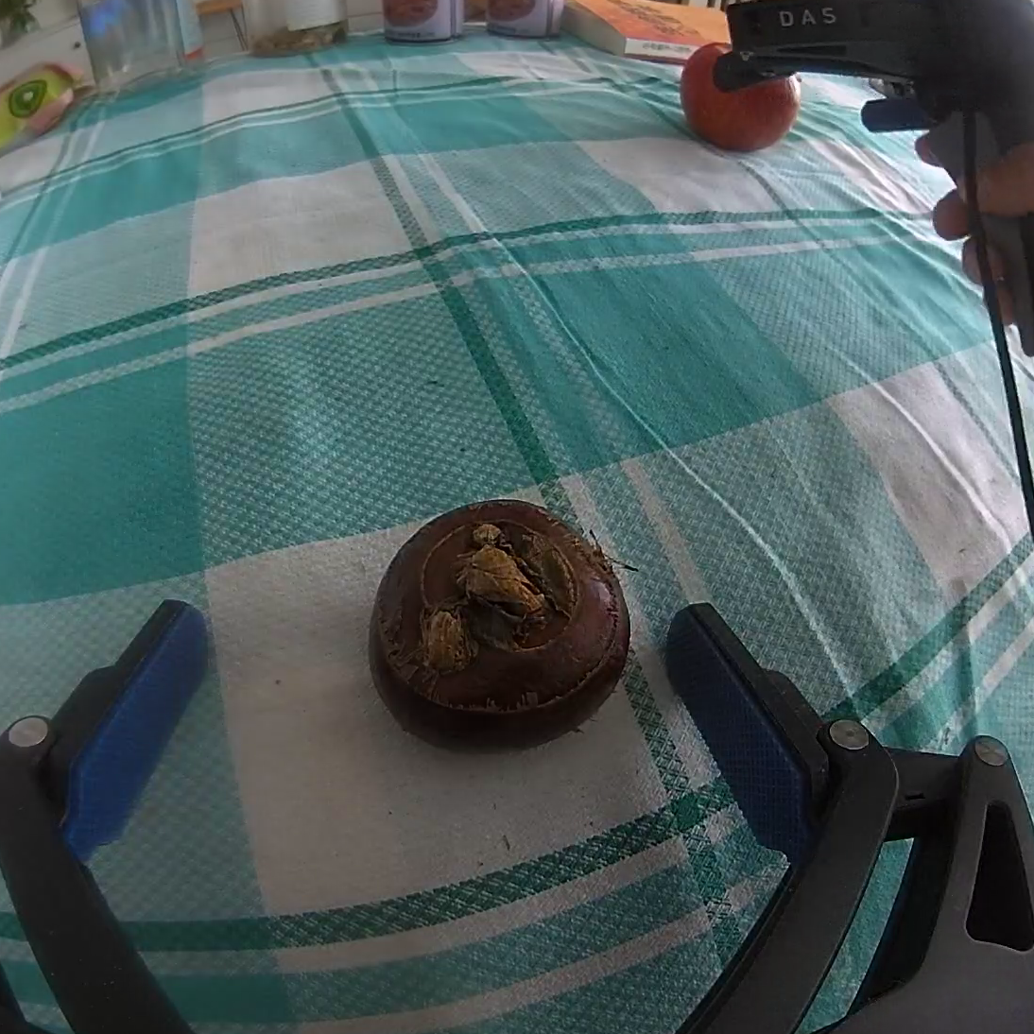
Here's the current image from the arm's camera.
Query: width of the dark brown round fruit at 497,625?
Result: 4.4 centimeters
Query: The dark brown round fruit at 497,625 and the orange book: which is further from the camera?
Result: the orange book
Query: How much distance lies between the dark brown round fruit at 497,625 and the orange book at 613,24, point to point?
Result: 45.8 centimeters
